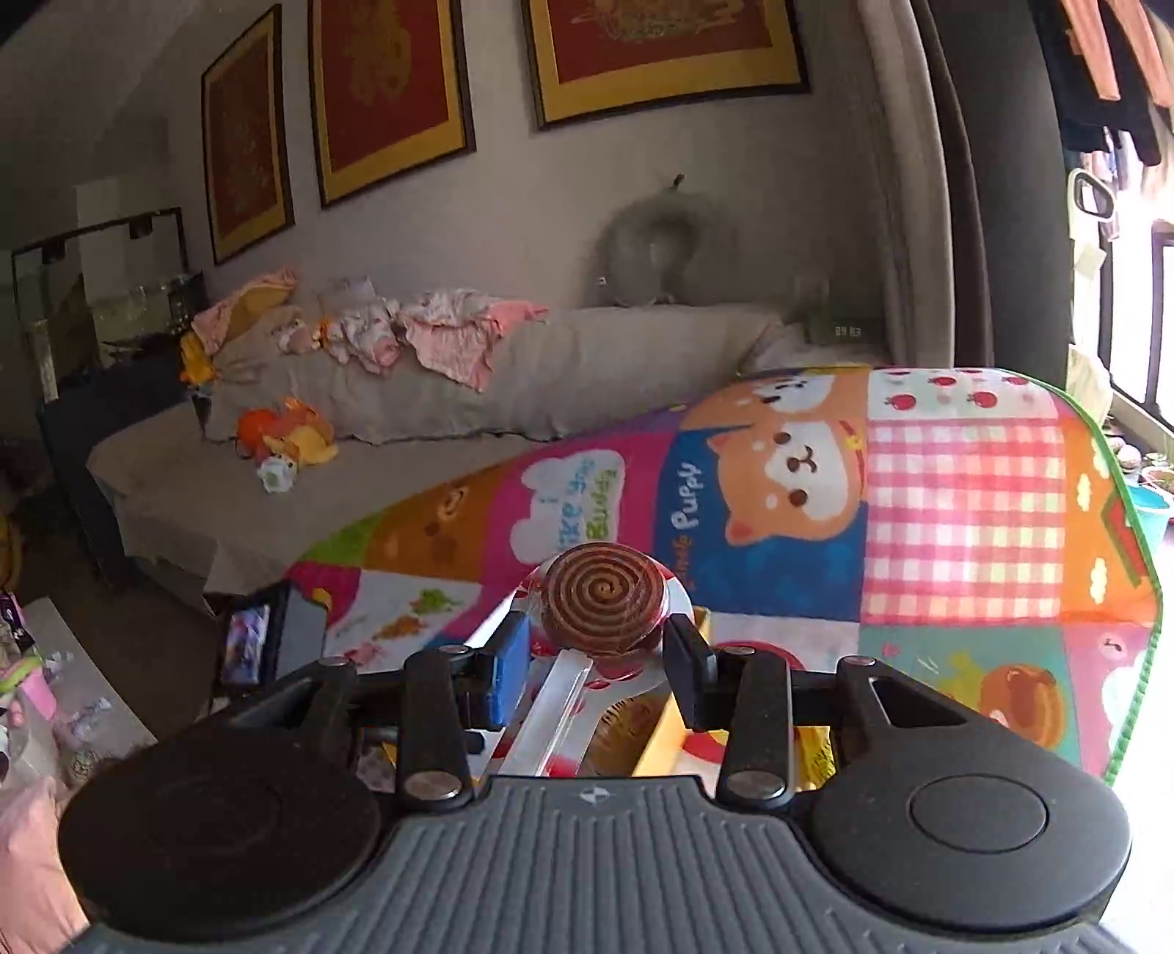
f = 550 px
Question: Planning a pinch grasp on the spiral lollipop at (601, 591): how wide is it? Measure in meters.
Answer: Maybe 0.031 meters.

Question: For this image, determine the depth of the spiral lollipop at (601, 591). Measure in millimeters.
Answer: Close to 140 millimeters.

